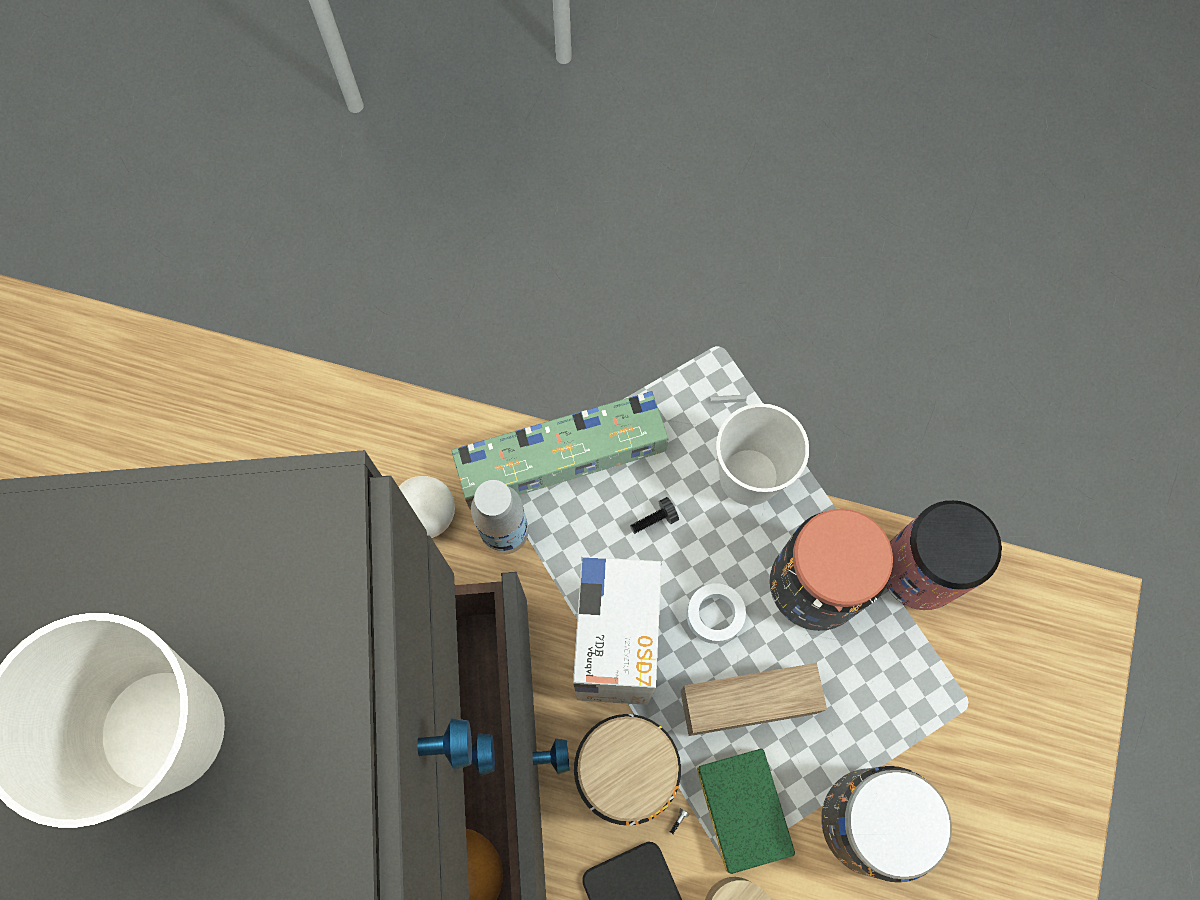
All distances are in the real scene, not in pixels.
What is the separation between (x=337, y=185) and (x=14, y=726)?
157.2 centimetres

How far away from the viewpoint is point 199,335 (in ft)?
3.549

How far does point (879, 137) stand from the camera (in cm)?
196.0

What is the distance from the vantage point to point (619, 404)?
1016 mm

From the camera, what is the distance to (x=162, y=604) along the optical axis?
569mm

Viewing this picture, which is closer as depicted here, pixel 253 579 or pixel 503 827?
pixel 253 579

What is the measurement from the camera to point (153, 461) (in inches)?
41.09

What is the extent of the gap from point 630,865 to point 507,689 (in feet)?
0.644

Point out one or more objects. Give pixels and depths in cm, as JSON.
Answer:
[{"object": "cup", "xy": [100, 721], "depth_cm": 54.5}, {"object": "sponge", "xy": [745, 811], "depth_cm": 92.7}]

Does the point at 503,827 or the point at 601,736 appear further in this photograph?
the point at 503,827

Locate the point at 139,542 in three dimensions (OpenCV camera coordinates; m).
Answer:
(-0.238, 0.048, 0.579)

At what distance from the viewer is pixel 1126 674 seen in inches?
38.76

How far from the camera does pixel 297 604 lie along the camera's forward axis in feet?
1.868

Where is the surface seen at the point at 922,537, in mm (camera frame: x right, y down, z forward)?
(261, 71, 908)

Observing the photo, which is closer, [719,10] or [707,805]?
[707,805]

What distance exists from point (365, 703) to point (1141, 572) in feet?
4.963

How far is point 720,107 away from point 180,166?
3.106ft

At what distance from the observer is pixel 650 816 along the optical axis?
853 mm
